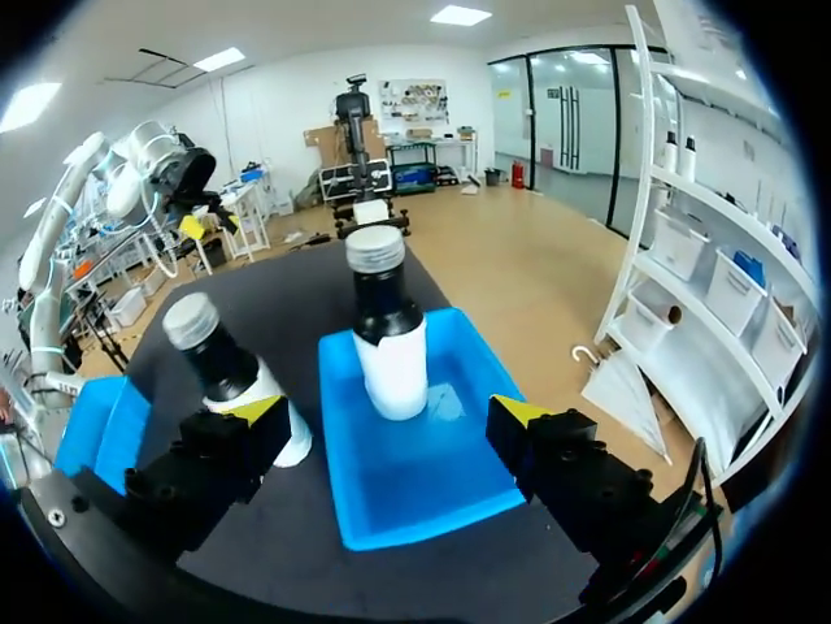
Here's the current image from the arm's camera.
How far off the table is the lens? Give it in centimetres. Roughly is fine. 27 centimetres
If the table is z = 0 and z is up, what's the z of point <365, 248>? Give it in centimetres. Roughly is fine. 20 centimetres
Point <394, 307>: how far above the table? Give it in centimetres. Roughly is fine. 15 centimetres
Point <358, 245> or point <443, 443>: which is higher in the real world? Point <358, 245>
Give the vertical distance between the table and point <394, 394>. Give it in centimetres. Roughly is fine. 5 centimetres
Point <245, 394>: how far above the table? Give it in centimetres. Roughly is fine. 12 centimetres
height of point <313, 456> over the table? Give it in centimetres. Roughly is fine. 0 centimetres
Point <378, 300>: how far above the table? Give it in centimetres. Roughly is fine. 15 centimetres
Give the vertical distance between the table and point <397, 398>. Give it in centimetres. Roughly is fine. 4 centimetres
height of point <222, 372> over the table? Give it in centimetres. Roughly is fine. 15 centimetres
